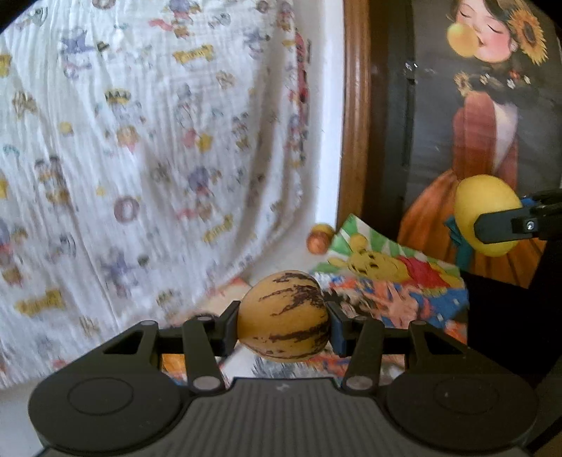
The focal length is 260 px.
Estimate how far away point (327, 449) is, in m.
0.036
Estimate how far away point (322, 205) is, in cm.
80.4
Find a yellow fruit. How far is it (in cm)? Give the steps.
Position in the image: (283, 322)
Edge pixels: (238, 316), (328, 316)
Size in the image = 328 − 238 = 90 px
Real size ≈ 4.6 cm
Depth = focal length × real size ÷ size in the image = 260 × 4.6 ÷ 90 = 13.3 cm
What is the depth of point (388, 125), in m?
0.791
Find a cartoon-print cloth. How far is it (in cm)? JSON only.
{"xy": [153, 134], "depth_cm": 28.9}
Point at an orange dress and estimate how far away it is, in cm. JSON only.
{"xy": [424, 230], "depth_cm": 85.4}
